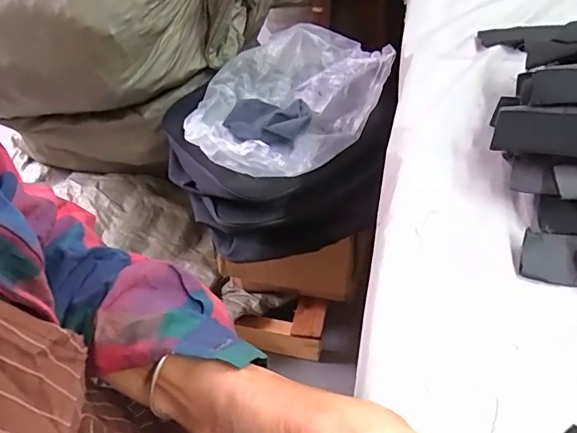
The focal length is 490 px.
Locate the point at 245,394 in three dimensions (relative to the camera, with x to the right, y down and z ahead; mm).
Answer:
(-20, 82, 223)

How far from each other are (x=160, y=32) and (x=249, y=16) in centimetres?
26.1

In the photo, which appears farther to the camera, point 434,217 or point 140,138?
point 140,138

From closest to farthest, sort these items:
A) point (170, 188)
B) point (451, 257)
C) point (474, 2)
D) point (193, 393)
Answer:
point (193, 393)
point (451, 257)
point (474, 2)
point (170, 188)

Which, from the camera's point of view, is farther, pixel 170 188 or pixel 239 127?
pixel 170 188

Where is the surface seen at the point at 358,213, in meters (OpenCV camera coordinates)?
(0.131, -0.005, 0.930)

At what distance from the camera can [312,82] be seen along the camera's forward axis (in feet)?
3.421

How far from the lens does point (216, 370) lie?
23.8 centimetres

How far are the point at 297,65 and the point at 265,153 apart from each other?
382 millimetres

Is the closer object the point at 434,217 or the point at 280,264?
the point at 434,217

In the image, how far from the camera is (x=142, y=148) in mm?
1284

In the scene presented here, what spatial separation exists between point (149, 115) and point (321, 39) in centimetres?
46.6

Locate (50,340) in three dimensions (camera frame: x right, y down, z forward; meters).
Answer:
(-0.096, 0.050, 0.192)

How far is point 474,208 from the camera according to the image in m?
0.448

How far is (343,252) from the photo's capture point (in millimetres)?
1042

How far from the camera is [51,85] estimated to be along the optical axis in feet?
3.525

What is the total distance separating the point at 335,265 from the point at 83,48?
69.6 cm

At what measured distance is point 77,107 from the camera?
110.5 cm

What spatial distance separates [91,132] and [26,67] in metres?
0.253

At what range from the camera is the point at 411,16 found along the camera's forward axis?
3.104ft

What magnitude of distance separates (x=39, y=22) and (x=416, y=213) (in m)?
0.901

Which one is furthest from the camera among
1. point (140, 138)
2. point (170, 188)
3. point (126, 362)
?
point (170, 188)

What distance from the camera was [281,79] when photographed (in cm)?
106.4
